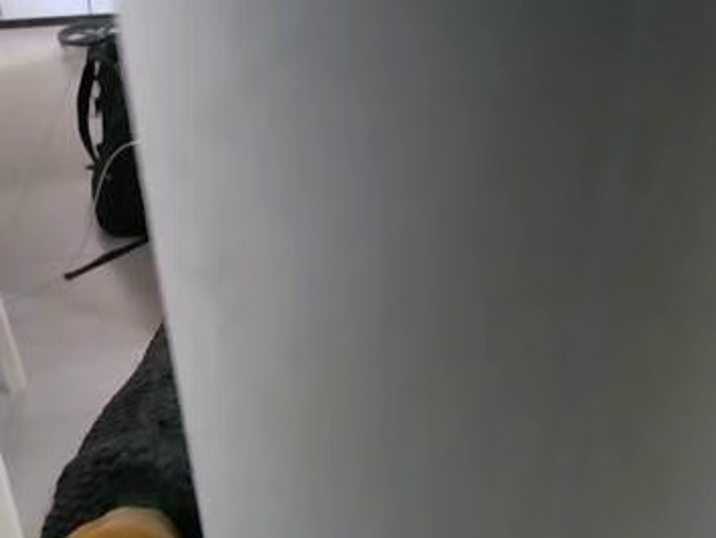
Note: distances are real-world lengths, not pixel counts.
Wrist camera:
How far is the point at column 684, row 292 to the point at column 328, row 500? 0.028 meters
depth from camera for the point at column 684, row 292 0.047 meters
In this picture, how far from the camera is the point at column 328, row 500? 0.058 meters
